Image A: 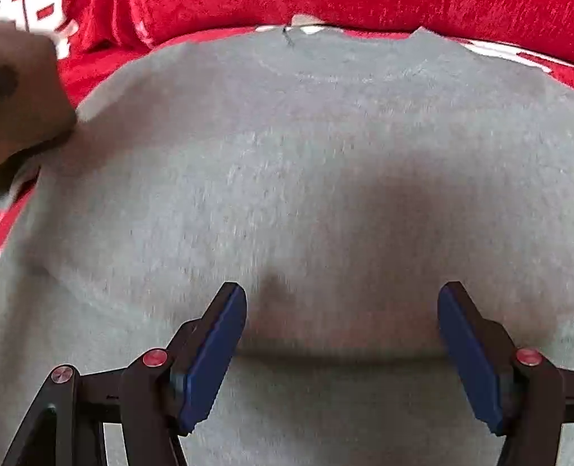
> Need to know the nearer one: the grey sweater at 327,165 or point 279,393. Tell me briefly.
Point 279,393.
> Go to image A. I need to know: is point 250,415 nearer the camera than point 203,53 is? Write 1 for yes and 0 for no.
1
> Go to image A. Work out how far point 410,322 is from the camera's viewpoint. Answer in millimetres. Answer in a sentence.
It's roughly 126 millimetres from the lens.
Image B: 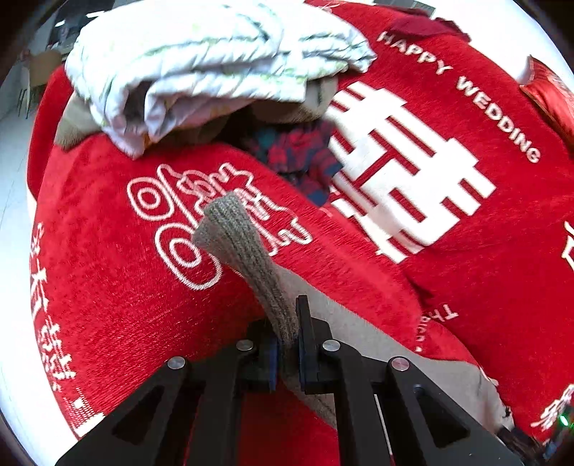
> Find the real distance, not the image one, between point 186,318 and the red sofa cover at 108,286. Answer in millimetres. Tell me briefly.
75 millimetres
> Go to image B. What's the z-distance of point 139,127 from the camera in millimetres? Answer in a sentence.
Its depth is about 183 millimetres.
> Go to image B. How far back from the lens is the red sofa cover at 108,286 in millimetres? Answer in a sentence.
It's roughly 134 millimetres from the lens.
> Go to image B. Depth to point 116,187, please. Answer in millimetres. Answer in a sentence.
It's roughly 193 millimetres from the lens.
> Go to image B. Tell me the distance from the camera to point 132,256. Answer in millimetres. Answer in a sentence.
I'd say 159 millimetres.
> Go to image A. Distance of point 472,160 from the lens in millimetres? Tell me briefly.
Estimated at 158 millimetres.
